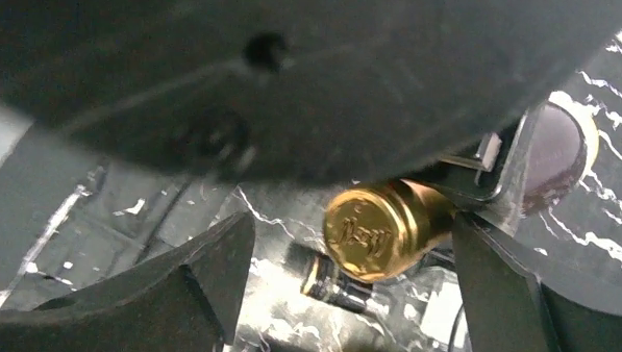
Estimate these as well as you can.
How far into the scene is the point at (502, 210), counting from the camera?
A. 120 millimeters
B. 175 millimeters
A. 120 millimeters
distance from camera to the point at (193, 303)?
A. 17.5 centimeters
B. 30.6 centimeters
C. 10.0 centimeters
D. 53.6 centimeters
C. 10.0 centimeters
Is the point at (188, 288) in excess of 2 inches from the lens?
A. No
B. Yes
B. Yes
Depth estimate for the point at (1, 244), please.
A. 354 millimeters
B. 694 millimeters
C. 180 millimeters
A. 354 millimeters
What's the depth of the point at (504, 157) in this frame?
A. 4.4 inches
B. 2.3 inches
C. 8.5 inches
A. 4.4 inches
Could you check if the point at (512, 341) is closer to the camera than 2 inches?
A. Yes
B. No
B. No
